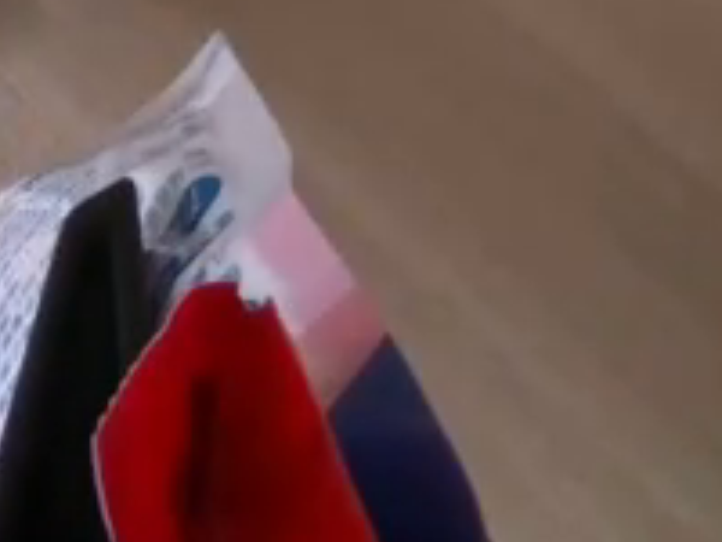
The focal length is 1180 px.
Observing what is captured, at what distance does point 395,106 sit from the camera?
1.582ft

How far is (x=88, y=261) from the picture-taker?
103 millimetres

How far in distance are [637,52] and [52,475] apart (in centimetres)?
45.5

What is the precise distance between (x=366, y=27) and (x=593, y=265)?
0.426 feet

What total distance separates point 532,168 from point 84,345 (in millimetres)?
398

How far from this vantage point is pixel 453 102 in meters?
0.487

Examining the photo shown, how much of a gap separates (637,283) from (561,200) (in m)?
0.041

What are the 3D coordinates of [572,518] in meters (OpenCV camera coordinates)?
(0.069, 0.085, 0.429)

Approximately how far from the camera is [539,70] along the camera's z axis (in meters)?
0.498

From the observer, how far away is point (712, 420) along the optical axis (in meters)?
0.451

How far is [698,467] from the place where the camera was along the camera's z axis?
44.4 cm

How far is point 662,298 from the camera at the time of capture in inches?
18.42

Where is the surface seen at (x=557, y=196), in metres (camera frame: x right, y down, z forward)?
(0.071, -0.028, 0.478)

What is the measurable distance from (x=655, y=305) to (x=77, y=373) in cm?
39.5

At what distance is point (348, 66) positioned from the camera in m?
0.486

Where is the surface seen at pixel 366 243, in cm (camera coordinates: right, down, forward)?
(0.0, -1.0, 45.6)

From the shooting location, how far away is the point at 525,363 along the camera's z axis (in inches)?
17.68
